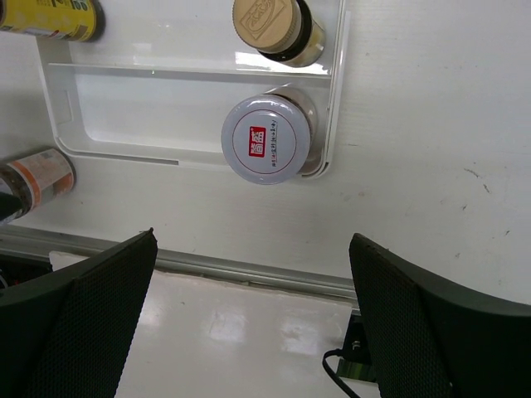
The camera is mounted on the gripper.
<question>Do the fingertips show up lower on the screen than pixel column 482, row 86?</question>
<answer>Yes.</answer>
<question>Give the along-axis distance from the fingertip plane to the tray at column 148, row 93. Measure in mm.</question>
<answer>209 mm.</answer>
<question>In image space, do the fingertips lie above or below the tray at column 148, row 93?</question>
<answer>Below.</answer>
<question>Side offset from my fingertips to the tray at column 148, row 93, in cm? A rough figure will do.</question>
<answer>Left 11 cm.</answer>
